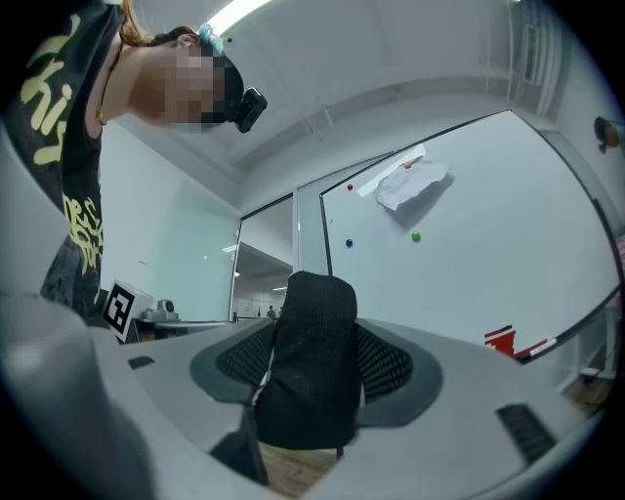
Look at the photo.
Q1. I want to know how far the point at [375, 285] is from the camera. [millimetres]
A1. 489mm

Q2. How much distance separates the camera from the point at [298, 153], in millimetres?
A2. 1947mm

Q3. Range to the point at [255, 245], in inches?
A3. 74in

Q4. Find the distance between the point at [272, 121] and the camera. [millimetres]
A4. 1761mm

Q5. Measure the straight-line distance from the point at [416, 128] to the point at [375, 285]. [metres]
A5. 1.93m

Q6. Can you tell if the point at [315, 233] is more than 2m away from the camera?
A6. no

